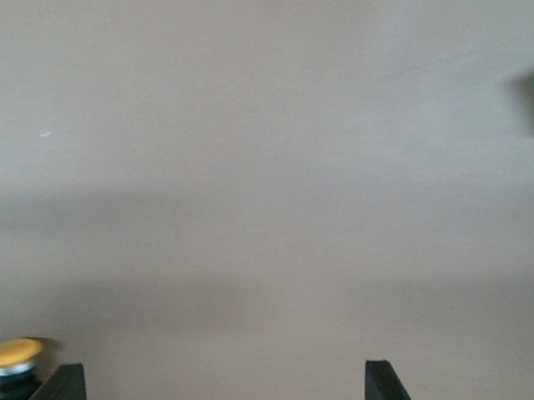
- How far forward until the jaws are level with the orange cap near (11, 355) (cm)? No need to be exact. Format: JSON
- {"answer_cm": 17}
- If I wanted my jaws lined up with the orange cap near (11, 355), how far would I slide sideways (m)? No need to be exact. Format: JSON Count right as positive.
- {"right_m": -0.17}
